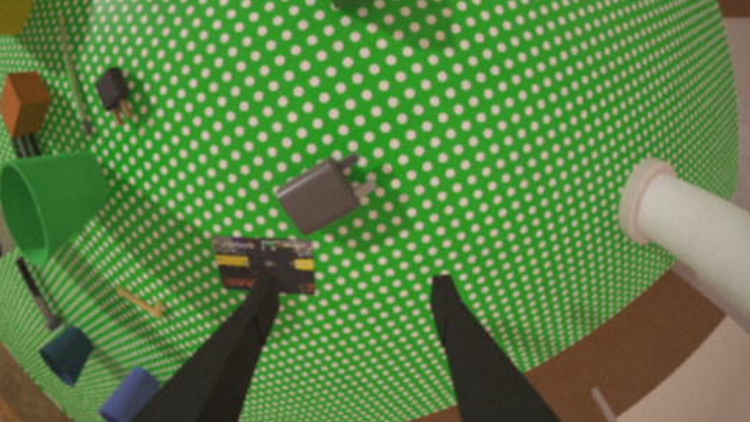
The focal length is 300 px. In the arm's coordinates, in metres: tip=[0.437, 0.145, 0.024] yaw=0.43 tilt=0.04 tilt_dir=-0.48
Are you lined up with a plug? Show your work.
Plug: at (321, 194)
Going straight down, the gripper lands at: (355, 225)
Error right in the picture: about -0.020 m
Error up in the picture: about 0.032 m
Picture right, in the arm's axes = (cos(yaw), sin(yaw)) = (cos(0.43), sin(0.43)) = (0.909, 0.417)
Picture up, in the arm's axes = (-sin(yaw), cos(yaw)) = (-0.417, 0.909)
Move = error right * picture right + error up * picture up = -0.020 * (0.909, 0.417) + 0.032 * (-0.417, 0.909) = (-0.032, 0.021) m
Goal = tip + move = (0.437, 0.145) + (-0.032, 0.021) = (0.405, 0.166) m
Length of the move = sqrt((-0.032)^2 + 0.021^2) = 0.038 m
Lined up (within 0.02 m)? 0.038 >= 0.02, so no
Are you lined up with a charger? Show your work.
Charger: at (114, 92)
Going straight down, the gripper lands at: (355, 225)
Error right in the picture: about -0.187 m
Error up in the picture: about 0.120 m
Picture right, in the arm's axes = (cos(yaw), sin(yaw)) = (cos(0.43), sin(0.43)) = (0.909, 0.417)
Picture up, in the arm's axes = (-sin(yaw), cos(yaw)) = (-0.417, 0.909)
Move = error right * picture right + error up * picture up = -0.187 * (0.909, 0.417) + 0.120 * (-0.417, 0.909) = (-0.220, 0.031) m
Goal = tip + move = (0.437, 0.145) + (-0.220, 0.031) = (0.217, 0.176) m
Length of the move = sqrt((-0.220)^2 + 0.031^2) = 0.222 m
Lined up (within 0.02 m)? 0.222 >= 0.02, so no
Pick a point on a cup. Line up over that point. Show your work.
Cup: at (56, 198)
Going straight down, the gripper lands at: (355, 225)
Error right in the picture: about -0.224 m
Error up in the picture: about 0.052 m
Picture right, in the arm's axes = (cos(yaw), sin(yaw)) = (cos(0.43), sin(0.43)) = (0.909, 0.417)
Picture up, in the arm's axes = (-sin(yaw), cos(yaw)) = (-0.417, 0.909)
Move = error right * picture right + error up * picture up = -0.224 * (0.909, 0.417) + 0.052 * (-0.417, 0.909) = (-0.225, -0.046) m
Goal = tip + move = (0.437, 0.145) + (-0.225, -0.046) = (0.212, 0.099) m
Length of the move = sqrt((-0.225)^2 + (-0.046)^2) = 0.230 m
Lined up before moving (within 0.02 m)? 0.230 >= 0.02, so no
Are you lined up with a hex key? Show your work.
Hex key: at (141, 302)
Going straight down, the gripper lands at: (355, 225)
Error right in the picture: about -0.236 m
Error up in the picture: about -0.089 m
Picture right, in the arm's axes = (cos(yaw), sin(yaw)) = (cos(0.43), sin(0.43)) = (0.909, 0.417)
Picture up, in the arm's axes = (-sin(yaw), cos(yaw)) = (-0.417, 0.909)
Move = error right * picture right + error up * picture up = -0.236 * (0.909, 0.417) + (-0.089) * (-0.417, 0.909) = (-0.177, -0.179) m
Goal = tip + move = (0.437, 0.145) + (-0.177, -0.179) = (0.260, -0.034) m
Length of the move = sqrt((-0.177)^2 + (-0.179)^2) = 0.252 m
Lined up (within 0.02 m)? 0.252 >= 0.02, so no
